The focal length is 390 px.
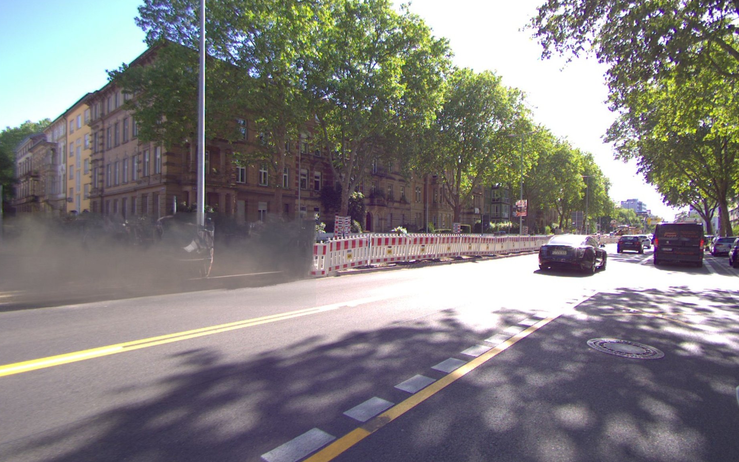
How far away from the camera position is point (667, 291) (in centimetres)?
977

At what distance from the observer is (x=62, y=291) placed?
27.7 ft

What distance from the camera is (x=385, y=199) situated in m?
54.1

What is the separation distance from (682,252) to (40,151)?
266ft

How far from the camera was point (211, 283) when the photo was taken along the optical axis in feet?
31.2

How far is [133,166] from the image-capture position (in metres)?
35.7

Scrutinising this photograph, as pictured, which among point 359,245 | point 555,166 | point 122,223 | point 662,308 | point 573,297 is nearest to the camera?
point 662,308

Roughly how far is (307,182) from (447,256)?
27.8 m

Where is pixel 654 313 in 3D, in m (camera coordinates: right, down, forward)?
(5.18, 1.45, 7.07)

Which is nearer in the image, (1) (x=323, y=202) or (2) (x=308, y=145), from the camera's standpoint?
(2) (x=308, y=145)

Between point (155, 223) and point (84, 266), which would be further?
point (155, 223)

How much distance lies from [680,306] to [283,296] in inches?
315

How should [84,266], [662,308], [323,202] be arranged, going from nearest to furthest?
[662,308] < [84,266] < [323,202]

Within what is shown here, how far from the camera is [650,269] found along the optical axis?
52.1 ft

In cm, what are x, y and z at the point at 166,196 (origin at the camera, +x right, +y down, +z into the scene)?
(-1541, -252, 2999)

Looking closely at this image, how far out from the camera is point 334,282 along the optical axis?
9596 mm

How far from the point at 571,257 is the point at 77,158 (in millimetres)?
55480

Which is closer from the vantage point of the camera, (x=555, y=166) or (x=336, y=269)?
(x=336, y=269)

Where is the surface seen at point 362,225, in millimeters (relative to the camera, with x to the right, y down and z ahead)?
(-852, -682, 49864)

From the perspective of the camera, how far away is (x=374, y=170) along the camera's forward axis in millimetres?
50106

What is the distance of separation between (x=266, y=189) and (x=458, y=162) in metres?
25.3

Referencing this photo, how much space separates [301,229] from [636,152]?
3658 cm

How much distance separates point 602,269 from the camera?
15.2 metres
